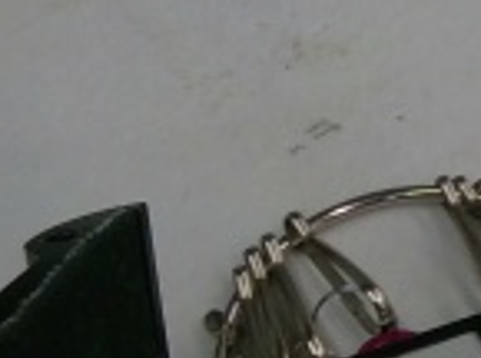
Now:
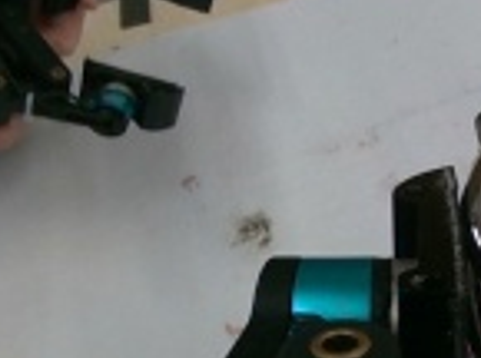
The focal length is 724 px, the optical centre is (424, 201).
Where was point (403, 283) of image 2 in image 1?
on the gripper
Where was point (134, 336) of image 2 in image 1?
out of view
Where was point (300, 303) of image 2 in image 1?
moved
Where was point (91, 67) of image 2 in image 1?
out of view
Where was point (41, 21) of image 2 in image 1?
out of view
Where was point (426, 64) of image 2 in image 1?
out of view
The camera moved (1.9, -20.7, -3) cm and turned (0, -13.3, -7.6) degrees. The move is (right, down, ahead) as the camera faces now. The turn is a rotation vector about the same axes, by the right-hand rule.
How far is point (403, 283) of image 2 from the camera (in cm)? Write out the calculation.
In image 1: it moves with the camera, so can't triangulate
Estimated depth ≈ 8.2 cm
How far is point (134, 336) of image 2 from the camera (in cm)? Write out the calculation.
In image 1: out of view, so can't triangulate
Estimated depth ≈ 33.1 cm
